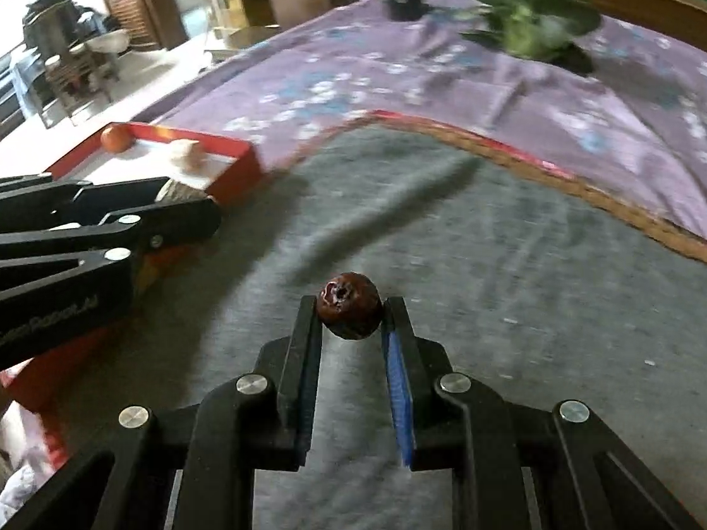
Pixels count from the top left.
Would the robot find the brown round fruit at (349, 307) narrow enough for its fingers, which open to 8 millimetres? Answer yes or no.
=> No
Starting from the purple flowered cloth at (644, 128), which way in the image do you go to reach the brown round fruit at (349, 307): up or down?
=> Down
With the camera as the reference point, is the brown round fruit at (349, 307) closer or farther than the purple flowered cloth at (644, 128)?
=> Closer
